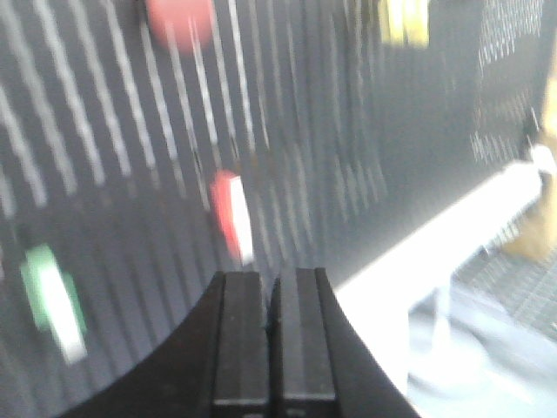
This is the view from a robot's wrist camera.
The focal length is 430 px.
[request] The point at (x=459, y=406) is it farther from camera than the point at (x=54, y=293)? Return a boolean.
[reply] True
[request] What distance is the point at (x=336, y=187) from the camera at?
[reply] 406 mm or so.
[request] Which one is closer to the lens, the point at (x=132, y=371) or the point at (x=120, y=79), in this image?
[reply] the point at (x=132, y=371)
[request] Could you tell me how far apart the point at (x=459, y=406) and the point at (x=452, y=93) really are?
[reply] The distance is about 1071 mm.
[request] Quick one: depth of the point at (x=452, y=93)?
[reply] 497 mm, roughly.
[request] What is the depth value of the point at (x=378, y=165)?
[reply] It's roughly 441 mm from the lens.
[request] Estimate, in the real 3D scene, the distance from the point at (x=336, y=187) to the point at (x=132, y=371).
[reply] I'd say 347 mm.
